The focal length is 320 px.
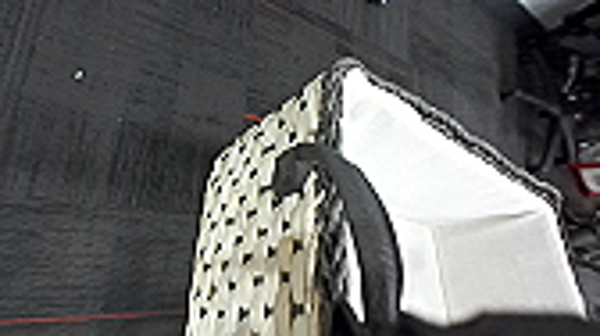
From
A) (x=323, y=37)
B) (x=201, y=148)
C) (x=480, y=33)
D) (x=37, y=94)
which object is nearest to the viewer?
(x=37, y=94)

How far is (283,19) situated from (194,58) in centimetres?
30.7

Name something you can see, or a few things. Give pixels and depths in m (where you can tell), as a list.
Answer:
- basket [269, 252]
- floor [98, 180]: 0.584 m

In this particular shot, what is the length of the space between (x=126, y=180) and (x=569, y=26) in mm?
1913

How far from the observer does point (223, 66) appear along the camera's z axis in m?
0.765

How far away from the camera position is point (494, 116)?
152.4cm

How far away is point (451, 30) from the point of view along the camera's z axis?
4.577 ft

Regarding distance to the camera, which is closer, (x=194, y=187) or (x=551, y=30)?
(x=194, y=187)

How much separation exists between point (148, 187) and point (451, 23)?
1426mm

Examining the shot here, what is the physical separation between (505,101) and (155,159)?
168.2cm

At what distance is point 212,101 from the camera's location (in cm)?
73.7

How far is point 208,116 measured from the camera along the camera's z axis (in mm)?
728

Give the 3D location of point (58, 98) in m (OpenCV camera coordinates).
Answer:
(-0.423, -0.140, 0.568)

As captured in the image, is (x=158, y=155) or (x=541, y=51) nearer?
(x=158, y=155)

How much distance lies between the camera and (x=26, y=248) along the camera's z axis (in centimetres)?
51.6

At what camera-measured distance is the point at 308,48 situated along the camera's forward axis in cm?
92.8

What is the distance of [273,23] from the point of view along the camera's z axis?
866 millimetres

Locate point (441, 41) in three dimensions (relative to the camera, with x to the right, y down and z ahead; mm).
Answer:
(608, -569, 1336)
